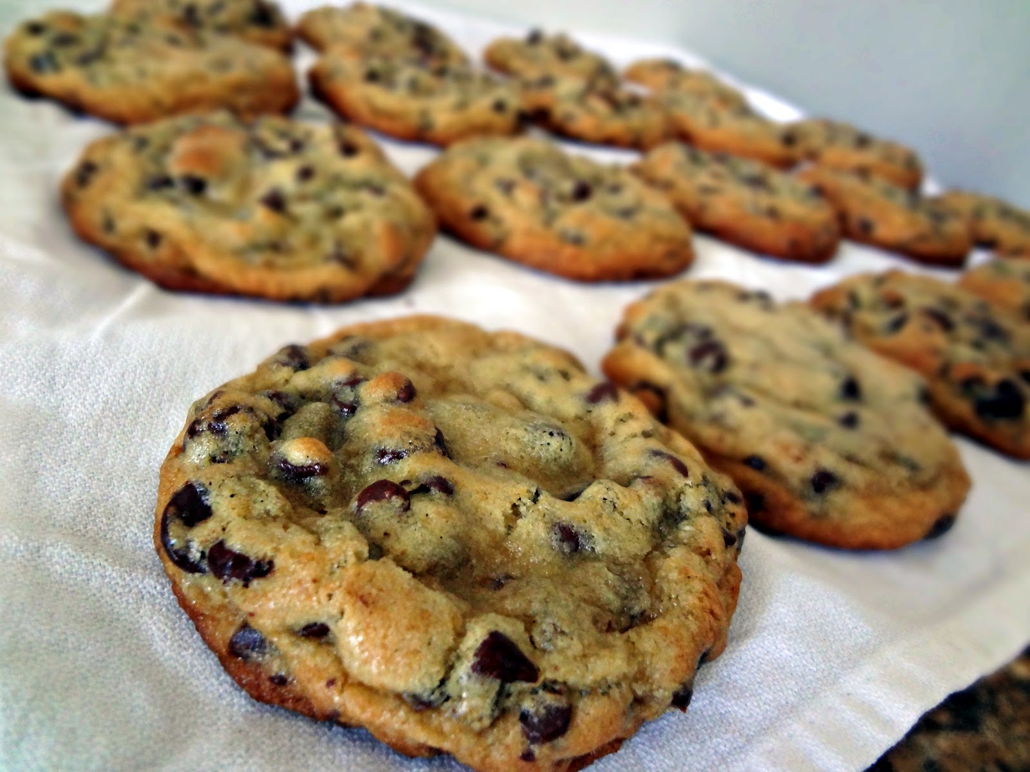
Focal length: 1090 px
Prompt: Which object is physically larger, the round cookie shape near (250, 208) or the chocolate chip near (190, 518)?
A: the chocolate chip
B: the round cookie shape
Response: B

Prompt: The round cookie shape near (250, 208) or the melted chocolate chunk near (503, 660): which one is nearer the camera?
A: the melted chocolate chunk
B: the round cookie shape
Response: A

